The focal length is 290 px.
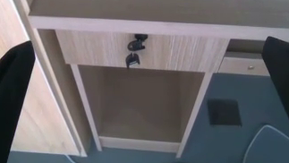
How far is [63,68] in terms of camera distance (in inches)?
25.34

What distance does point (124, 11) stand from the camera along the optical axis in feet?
1.497

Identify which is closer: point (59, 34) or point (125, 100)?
point (59, 34)

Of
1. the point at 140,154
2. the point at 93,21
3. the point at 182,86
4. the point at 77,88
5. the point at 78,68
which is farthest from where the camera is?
the point at 140,154

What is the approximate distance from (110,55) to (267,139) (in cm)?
82.1

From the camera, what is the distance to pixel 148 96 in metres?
1.069

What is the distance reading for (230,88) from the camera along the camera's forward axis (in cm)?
124.6

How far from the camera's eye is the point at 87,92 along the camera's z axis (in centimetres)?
74.5

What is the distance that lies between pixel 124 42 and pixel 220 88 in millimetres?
821

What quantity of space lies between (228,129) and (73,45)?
80.4 centimetres

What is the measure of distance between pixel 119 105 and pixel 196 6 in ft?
2.097

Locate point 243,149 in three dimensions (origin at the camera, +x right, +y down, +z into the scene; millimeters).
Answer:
(355, 241, 1112)

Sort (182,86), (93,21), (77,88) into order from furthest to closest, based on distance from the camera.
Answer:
(182,86) → (77,88) → (93,21)

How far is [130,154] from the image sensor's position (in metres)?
1.095

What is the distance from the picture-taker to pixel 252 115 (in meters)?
1.184

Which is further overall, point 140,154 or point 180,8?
point 140,154

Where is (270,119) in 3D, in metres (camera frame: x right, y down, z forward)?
(0.478, 0.143, 1.177)

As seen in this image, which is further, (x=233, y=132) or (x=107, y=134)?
(x=233, y=132)

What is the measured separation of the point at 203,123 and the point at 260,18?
0.753m

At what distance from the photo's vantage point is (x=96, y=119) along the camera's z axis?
2.967ft

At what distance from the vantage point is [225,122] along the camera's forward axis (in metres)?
1.148

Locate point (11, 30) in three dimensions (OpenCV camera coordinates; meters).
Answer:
(-0.224, -0.084, 0.475)

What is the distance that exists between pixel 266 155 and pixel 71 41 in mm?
874
